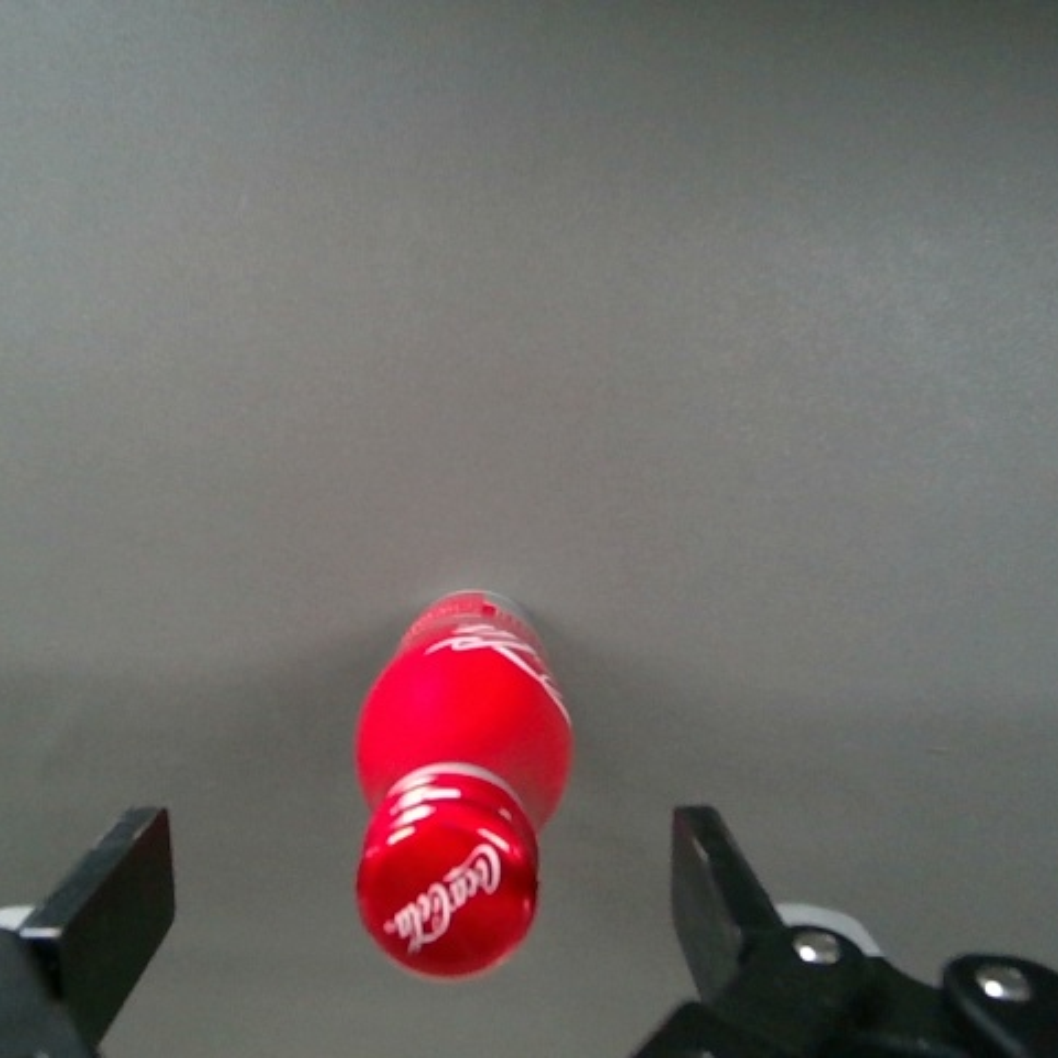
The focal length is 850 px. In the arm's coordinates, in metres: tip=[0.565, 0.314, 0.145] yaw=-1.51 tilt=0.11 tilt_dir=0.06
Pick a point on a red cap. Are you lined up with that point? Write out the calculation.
Red cap: at (448, 869)
Spot straight below the gripper: (412, 822)
Offset right in the picture ≈ 0.007 m
Offset up in the picture ≈ -0.001 m
Picture right, in the arm's axes = (cos(yaw), sin(yaw)) = (cos(-1.51), sin(-1.51)) = (0.061, -0.998)
Picture up, in the arm's axes = (-sin(yaw), cos(yaw)) = (0.998, 0.061)
Move = offset right × picture right + offset up × picture up = 0.007 × (0.061, -0.998) + (-0.001) × (0.998, 0.061) = (-0.001, -0.007) m
New position = tip + move = (0.565, 0.314) + (-0.001, -0.007) = (0.564, 0.307) m
Distance to move = √((-0.001)² + (-0.007)²) = 0.007 m
Lined up (within 0.02 m)? 0.007 < 0.02, so yes
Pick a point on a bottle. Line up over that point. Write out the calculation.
Bottle: at (463, 721)
Spot straight below the gripper: (412, 822)
Offset right in the picture ≈ 0.009 m
Offset up in the picture ≈ 0.013 m
Picture right, in the arm's axes = (cos(yaw), sin(yaw)) = (cos(-1.51), sin(-1.51)) = (0.061, -0.998)
Picture up, in the arm's axes = (-sin(yaw), cos(yaw)) = (0.998, 0.061)
Move = offset right × picture right + offset up × picture up = 0.009 × (0.061, -0.998) + 0.013 × (0.998, 0.061) = (0.014, -0.008) m
New position = tip + move = (0.565, 0.314) + (0.014, -0.008) = (0.579, 0.306) m
Distance to move = √(0.014² + (-0.008)²) = 0.016 m
Already lined up (within 0.02 m)? 0.016 < 0.02, so yes
